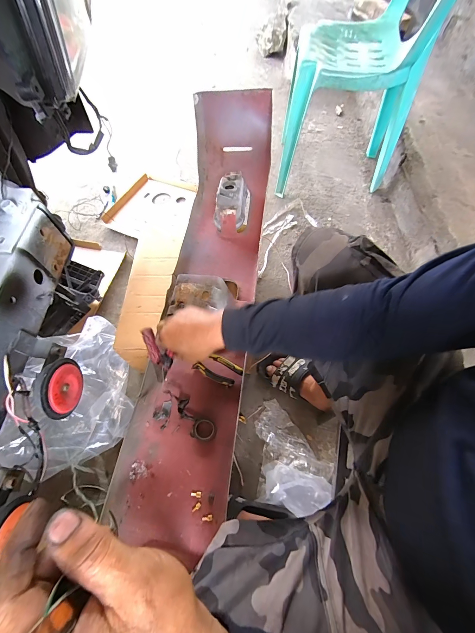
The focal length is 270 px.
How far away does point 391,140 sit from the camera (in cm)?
113.1

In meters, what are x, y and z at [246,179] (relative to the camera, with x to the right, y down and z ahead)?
(0.026, -0.408, 0.840)

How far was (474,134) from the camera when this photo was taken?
3.630ft

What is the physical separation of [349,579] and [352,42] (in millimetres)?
1388

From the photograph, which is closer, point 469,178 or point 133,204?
point 469,178

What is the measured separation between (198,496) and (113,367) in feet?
1.486

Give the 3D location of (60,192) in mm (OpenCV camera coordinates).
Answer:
(-811, -563, 1253)

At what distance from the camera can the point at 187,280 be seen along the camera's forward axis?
59.9 centimetres

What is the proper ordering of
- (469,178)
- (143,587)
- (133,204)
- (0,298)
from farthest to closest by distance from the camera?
1. (133,204)
2. (469,178)
3. (0,298)
4. (143,587)

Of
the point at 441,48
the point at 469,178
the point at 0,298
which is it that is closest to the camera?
the point at 0,298

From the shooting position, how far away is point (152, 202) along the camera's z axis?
119.7 cm

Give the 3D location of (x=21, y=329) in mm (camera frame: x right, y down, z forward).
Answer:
(-323, 20, 398)

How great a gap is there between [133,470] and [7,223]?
0.484 metres

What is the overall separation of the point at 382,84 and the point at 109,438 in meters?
1.281

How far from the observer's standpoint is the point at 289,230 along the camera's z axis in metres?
1.094

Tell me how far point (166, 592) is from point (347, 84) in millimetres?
1170

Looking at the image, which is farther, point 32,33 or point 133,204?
point 133,204

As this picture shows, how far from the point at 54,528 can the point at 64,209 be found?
1.338 meters

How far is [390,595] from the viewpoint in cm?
26.7

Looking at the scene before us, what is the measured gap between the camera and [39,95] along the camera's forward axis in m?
0.379

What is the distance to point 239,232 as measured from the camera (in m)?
0.812

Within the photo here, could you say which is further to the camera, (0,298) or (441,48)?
(441,48)

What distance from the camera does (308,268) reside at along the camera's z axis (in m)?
0.444
